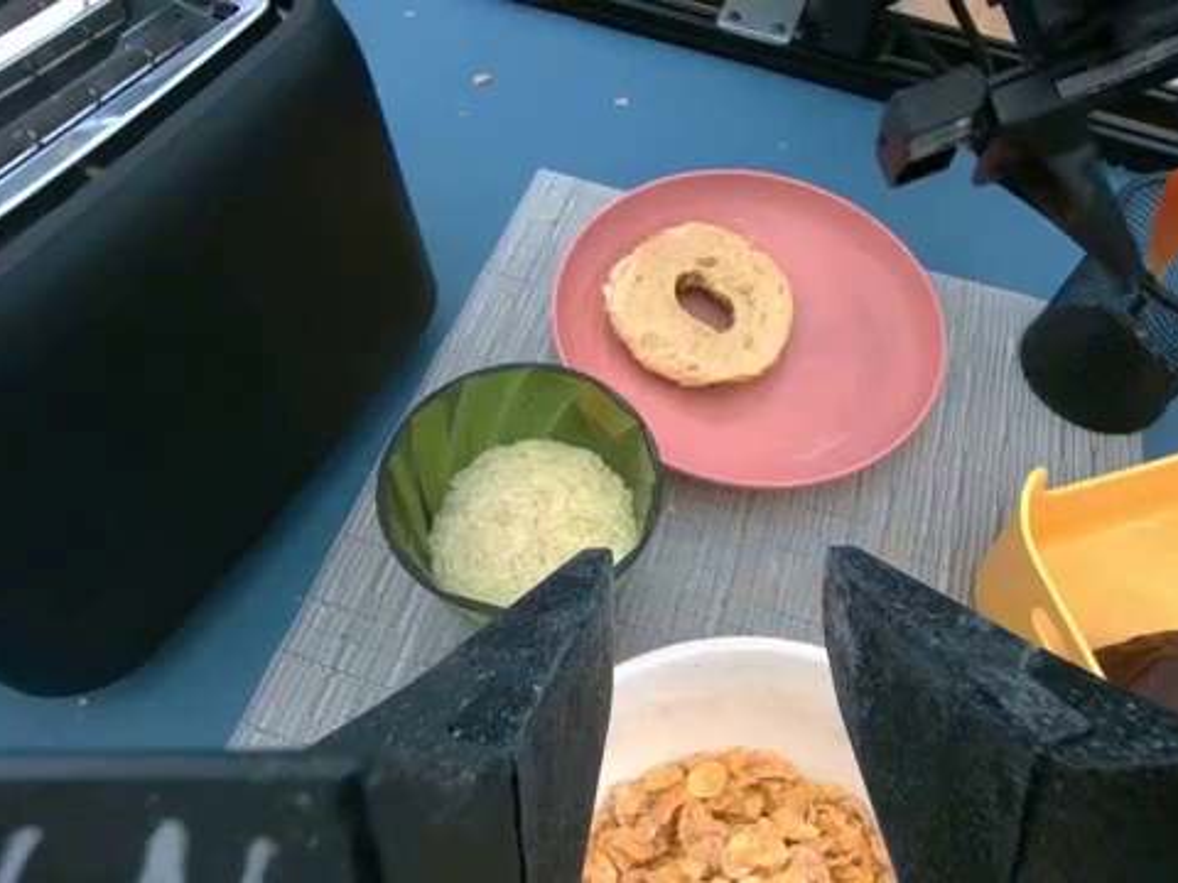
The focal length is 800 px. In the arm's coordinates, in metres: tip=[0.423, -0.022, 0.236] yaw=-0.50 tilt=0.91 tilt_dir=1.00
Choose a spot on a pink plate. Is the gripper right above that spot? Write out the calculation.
Pink plate: pixel (789, 430)
Where the gripper would land: (638, 804)
Error right in the image: about 0.072 m
Error up in the image: about 0.174 m
Image right, in the arm's axes = (cos(yaw), sin(yaw)) = (cos(-0.50), sin(-0.50)) = (0.878, -0.479)
Image up, in the arm's axes = (-sin(yaw), cos(yaw)) = (0.479, 0.878)
Move = error right * image right + error up * image up = 0.072 * (0.878, -0.479) + 0.174 * (0.479, 0.878) = (0.147, 0.118) m
Target = tip + move = (0.423, -0.022) + (0.147, 0.118) = (0.570, 0.096) m
Length of the move = sqrt(0.147^2 + 0.118^2) = 0.189 m
Lined up (within 0.02 m)? 0.189 >= 0.02, so no
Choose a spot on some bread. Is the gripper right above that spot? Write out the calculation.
Bread: pixel (695, 256)
Where the gripper would land: (638, 804)
Error right in the image: about 0.026 m
Error up in the image: about 0.267 m
Image right, in the arm's axes = (cos(yaw), sin(yaw)) = (cos(-0.50), sin(-0.50)) = (0.878, -0.479)
Image up, in the arm's axes = (-sin(yaw), cos(yaw)) = (0.479, 0.878)
Move = error right * image right + error up * image up = 0.026 * (0.878, -0.479) + 0.267 * (0.479, 0.878) = (0.151, 0.222) m
Target = tip + move = (0.423, -0.022) + (0.151, 0.222) = (0.574, 0.200) m
Length of the move = sqrt(0.151^2 + 0.222^2) = 0.268 m
Lined up (within 0.02 m)? 0.268 >= 0.02, so no
